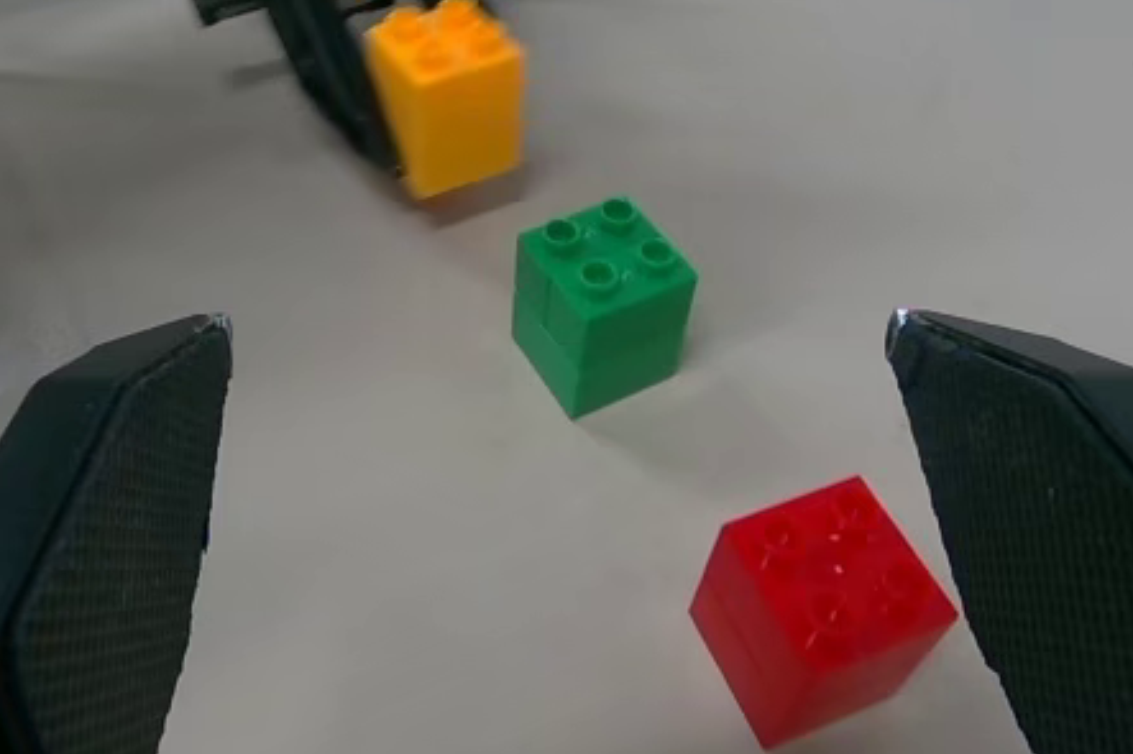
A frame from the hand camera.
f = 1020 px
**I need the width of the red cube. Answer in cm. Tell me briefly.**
Close to 4.3cm.

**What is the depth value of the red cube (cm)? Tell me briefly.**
Close to 17.3cm.

